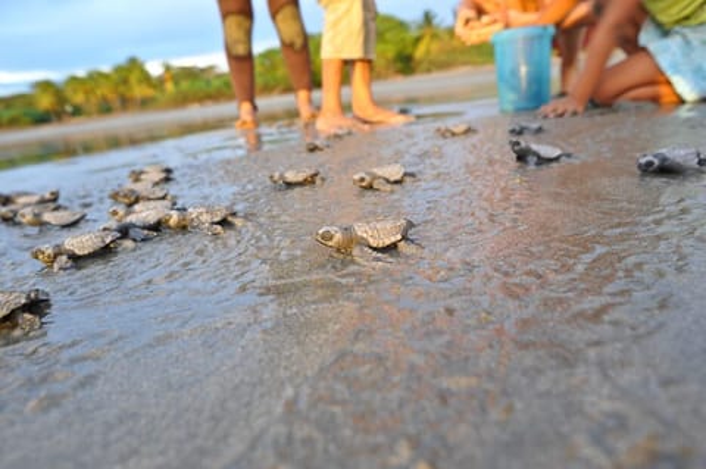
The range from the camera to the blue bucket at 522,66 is 1.93 m.
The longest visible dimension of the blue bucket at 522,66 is 0.27 m.
